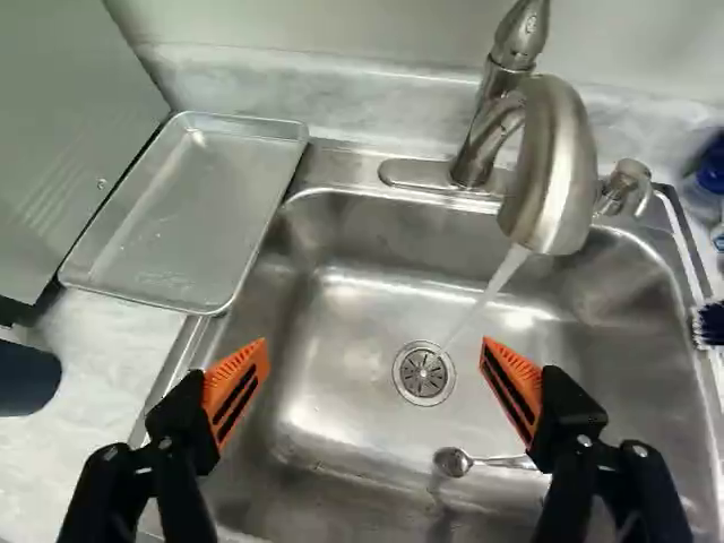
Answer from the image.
the smooth steel sink @ column 339, row 397 camera depth: 481 mm
the shallow rectangular metal tray @ column 186, row 215 distance to camera: 386 mm
lens-to-point at column 613, row 236 distance: 371 mm
3D dist the point at column 483, row 203 to the shallow rectangular metal tray @ column 186, row 215: 424 mm
the point at column 487, row 444 depth from viewpoint: 451 mm
the point at column 487, row 444 ↔ the smooth steel sink @ column 339, row 397 distance: 259 mm
line length the point at column 114, row 458 to the point at column 655, row 437: 500 mm
